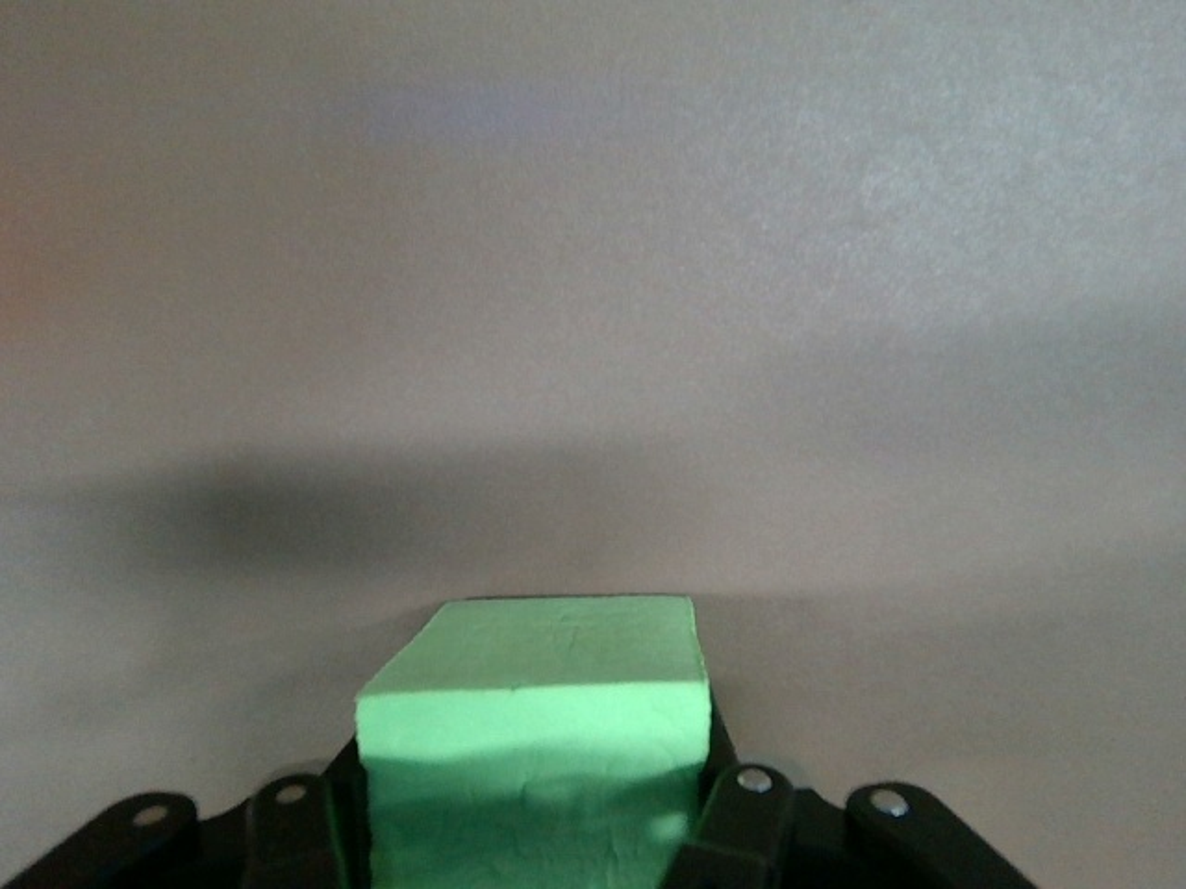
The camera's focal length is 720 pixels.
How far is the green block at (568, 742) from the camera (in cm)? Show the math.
Physical span ≈ 5.9 cm
Edges: (358, 742), (706, 742)
Apparent span = 706 − 358 = 348 px
Distance = focal length × physical span / apparent span = 720 × 5.9 / 348 = 12.2 cm
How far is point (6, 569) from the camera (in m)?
0.190
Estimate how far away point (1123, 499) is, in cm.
16.2
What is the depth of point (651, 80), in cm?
15.8
